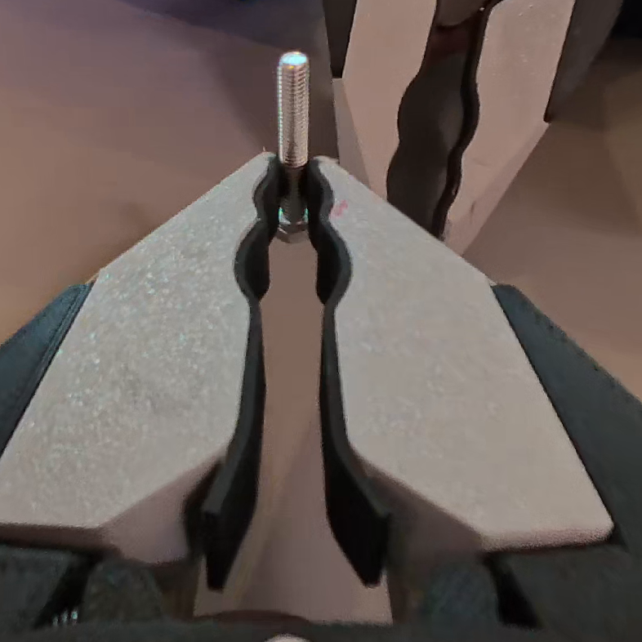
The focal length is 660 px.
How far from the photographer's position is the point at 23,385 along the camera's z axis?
0.08 m

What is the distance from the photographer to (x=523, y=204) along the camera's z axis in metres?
0.25

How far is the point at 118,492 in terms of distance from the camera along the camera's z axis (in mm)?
70

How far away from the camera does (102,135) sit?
0.793ft

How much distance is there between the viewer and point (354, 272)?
0.322 feet

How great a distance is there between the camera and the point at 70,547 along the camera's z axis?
0.07 m

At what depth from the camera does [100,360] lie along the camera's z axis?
83 millimetres
